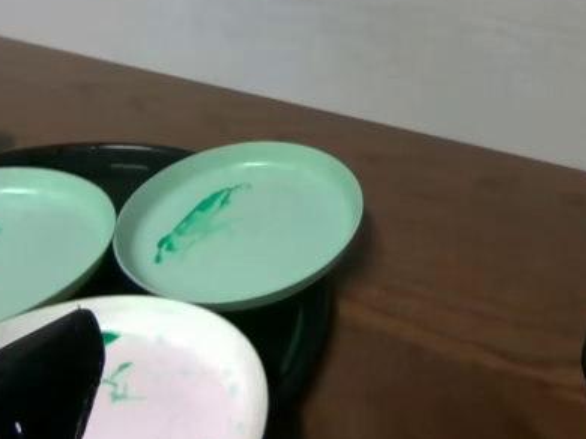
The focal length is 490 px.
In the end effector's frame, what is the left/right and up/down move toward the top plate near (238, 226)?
Left by 76mm, then down by 121mm.

